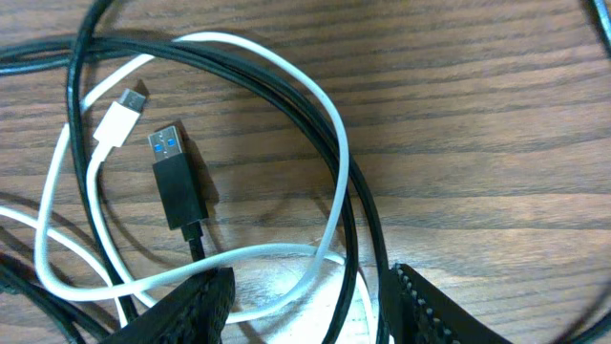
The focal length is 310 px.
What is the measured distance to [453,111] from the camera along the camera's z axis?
0.416 ft

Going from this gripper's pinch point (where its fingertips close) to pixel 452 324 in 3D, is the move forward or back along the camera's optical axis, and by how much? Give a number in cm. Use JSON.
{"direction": "back", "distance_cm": 3.5}

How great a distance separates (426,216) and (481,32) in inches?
3.07

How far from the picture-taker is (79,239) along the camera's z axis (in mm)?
132

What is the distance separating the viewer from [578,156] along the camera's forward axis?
0.13 meters

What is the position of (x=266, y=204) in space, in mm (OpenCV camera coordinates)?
(-17, 13, 130)

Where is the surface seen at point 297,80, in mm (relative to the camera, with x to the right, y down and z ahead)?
(-4, -37, 126)

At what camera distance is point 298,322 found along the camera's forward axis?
0.13 meters

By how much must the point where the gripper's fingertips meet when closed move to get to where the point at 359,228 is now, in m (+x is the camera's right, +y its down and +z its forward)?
(0.023, -0.010, 0.035)

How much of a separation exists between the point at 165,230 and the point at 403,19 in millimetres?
131

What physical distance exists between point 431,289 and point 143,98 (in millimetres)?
124

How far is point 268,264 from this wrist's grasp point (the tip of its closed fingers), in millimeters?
40

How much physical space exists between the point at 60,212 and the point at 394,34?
0.16 meters

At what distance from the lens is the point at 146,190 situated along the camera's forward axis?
0.426ft

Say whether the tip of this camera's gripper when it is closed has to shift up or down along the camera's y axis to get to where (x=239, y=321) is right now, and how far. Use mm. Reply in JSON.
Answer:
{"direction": "down", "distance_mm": 31}

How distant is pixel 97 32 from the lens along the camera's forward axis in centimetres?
12.6

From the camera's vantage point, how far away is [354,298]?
13.2 cm

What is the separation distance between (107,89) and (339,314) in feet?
0.44

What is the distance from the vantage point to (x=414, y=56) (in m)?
0.12

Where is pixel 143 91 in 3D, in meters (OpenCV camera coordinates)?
(-0.068, -0.034, 0.127)

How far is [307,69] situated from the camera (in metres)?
0.13

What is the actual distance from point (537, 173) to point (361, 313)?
0.311 feet
